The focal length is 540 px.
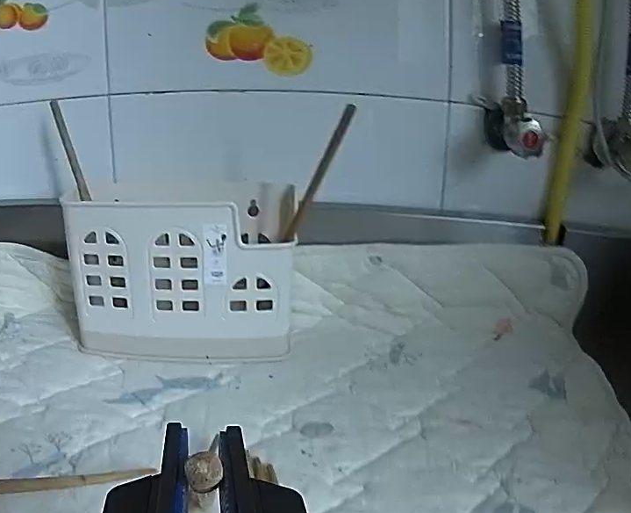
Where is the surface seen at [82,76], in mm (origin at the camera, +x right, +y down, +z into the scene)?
(-223, -185, 484)

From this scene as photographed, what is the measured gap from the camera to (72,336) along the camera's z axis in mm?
473

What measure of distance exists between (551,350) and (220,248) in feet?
1.121

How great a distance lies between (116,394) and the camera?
1.306 feet

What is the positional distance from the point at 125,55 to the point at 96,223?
185 mm

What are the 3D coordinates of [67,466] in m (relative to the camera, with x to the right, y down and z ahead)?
(-0.162, 0.140, 0.314)

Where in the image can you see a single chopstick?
[203, 472]

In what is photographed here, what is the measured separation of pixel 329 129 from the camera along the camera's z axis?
1.676 ft

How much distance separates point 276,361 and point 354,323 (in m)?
0.101

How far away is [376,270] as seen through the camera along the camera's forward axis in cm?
51.8

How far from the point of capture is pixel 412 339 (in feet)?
1.685

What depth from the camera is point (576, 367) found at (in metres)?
0.479

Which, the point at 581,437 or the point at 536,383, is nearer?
the point at 581,437

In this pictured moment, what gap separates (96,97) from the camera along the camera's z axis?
1.616ft

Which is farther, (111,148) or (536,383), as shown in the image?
(111,148)

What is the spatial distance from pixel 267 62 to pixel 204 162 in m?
0.117

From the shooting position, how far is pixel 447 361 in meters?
0.482

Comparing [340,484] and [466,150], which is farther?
[466,150]
